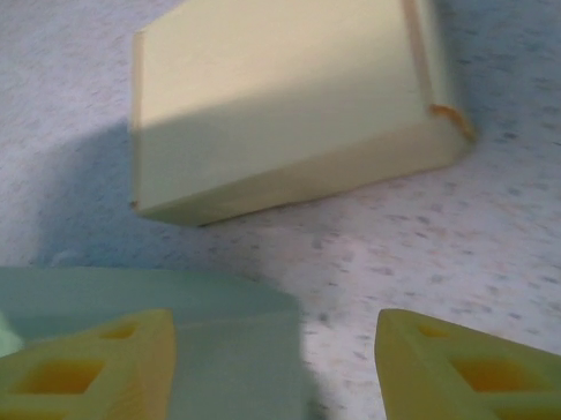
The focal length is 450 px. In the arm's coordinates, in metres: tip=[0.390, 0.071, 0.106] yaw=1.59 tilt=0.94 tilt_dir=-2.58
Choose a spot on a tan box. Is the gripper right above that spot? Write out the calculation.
Tan box: at (294, 83)
Where the gripper would land: (424, 319)
Gap right in the image ≈ -0.024 m
Gap up in the image ≈ 0.085 m
Image right, in the arm's axes = (cos(yaw), sin(yaw)) = (cos(1.59), sin(1.59)) = (-0.019, 1.000)
Image up, in the arm's axes = (-sin(yaw), cos(yaw)) = (-1.000, -0.019)
Move = gap right × image right + gap up × image up = -0.024 × (-0.019, 1.000) + 0.085 × (-1.000, -0.019) = (-0.085, -0.026) m
Goal = tip + move = (0.390, 0.071) + (-0.085, -0.026) = (0.305, 0.045) m
Length of the move = √((-0.085)² + (-0.026)²) = 0.089 m
Lined up (within 0.02 m)? 0.089 ≥ 0.02, so no
